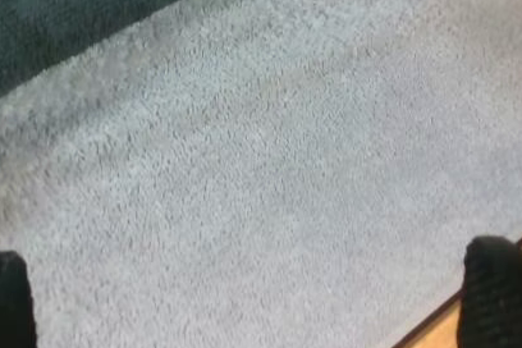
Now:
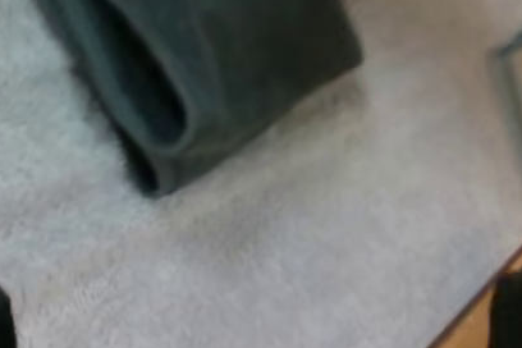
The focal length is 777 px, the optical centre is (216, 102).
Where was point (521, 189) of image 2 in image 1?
out of view
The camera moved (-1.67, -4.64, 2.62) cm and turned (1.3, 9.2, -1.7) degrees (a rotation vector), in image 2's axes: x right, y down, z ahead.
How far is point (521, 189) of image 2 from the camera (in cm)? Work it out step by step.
In image 1: out of view, so can't triangulate
Depth by eye ≈ 51.5 cm
